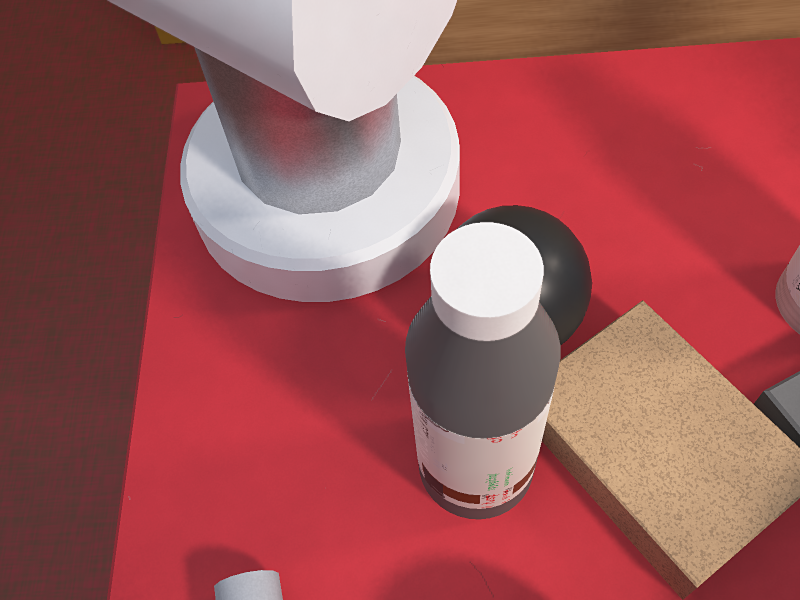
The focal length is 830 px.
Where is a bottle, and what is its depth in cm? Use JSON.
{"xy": [481, 370], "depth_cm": 23.5}
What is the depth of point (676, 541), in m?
0.305
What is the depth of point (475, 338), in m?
0.224
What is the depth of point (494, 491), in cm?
30.8
